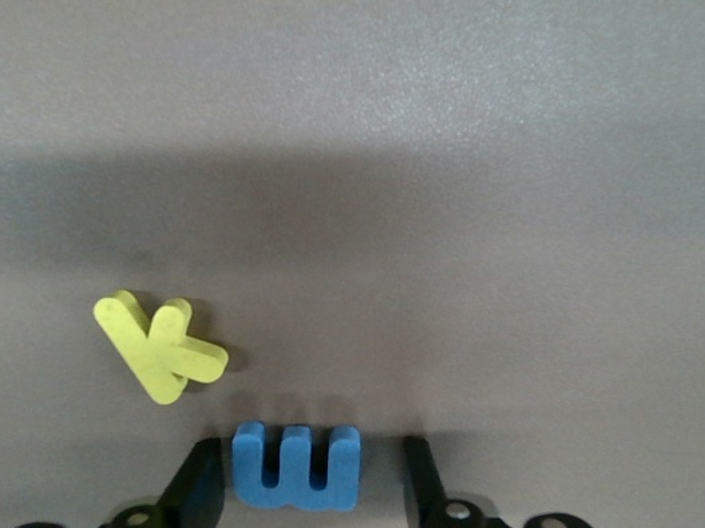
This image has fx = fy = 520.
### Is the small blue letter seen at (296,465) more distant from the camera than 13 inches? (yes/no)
No

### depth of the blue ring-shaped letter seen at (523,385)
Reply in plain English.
I can't tell, because I don't see any blue ring-shaped letter.

